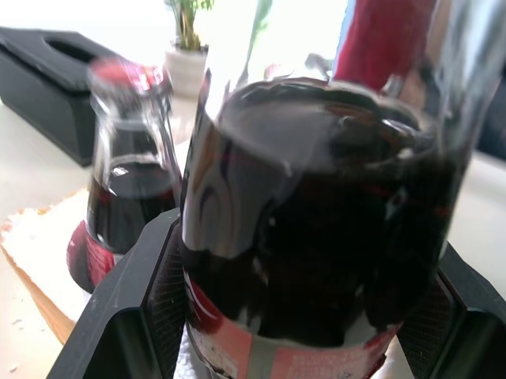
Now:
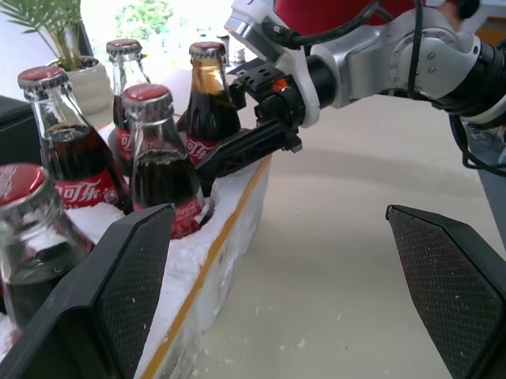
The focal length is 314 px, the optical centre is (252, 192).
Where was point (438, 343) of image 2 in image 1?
on the gripper
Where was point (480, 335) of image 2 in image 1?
on the gripper
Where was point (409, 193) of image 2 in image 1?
out of view
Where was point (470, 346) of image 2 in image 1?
on the gripper
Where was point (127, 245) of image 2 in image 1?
on the gripper
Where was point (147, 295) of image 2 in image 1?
on the gripper
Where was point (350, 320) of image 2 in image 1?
out of view
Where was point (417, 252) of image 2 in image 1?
on the gripper
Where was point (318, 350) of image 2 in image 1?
out of view
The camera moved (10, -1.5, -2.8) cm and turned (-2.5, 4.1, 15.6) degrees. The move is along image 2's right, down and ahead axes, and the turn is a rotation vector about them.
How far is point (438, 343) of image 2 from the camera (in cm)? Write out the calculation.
In image 1: it moves with the camera, so can't triangulate
Estimated depth ≈ 7.6 cm
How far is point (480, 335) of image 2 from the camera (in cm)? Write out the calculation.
In image 1: it moves with the camera, so can't triangulate
Estimated depth ≈ 6.1 cm
